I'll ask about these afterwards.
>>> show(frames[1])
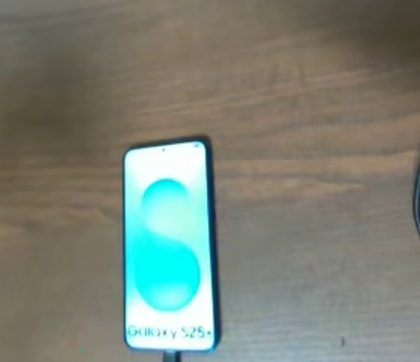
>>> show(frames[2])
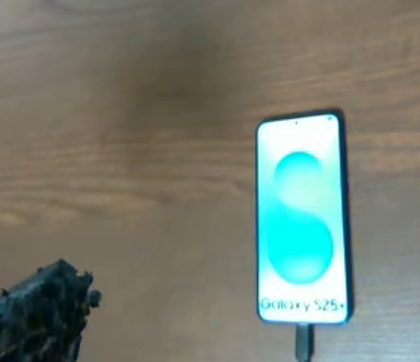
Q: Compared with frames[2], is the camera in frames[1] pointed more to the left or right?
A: right
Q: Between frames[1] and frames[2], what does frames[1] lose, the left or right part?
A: left
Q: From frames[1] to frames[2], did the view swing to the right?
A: no
